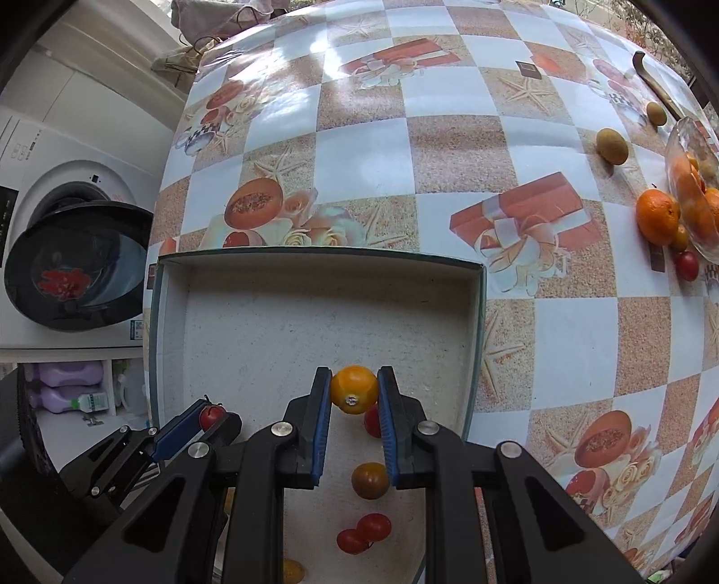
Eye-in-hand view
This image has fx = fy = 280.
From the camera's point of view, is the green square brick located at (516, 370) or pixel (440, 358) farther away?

I can't spot any green square brick.

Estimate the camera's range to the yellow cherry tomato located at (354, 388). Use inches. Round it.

4 inches

